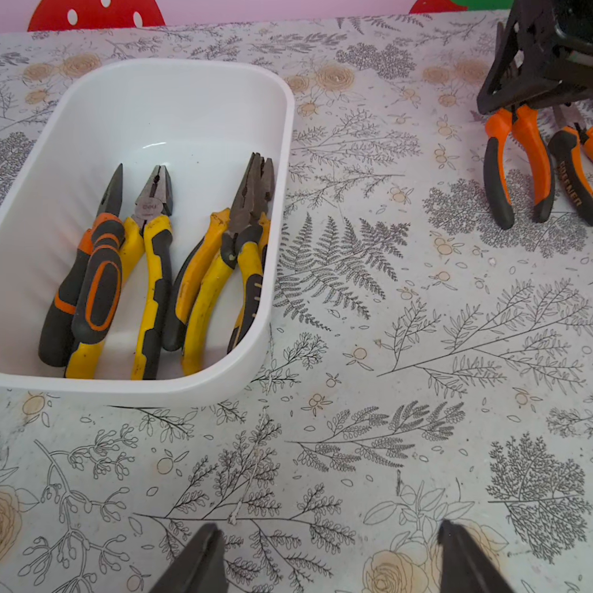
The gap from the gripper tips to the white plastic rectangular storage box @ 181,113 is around 322 millimeters.
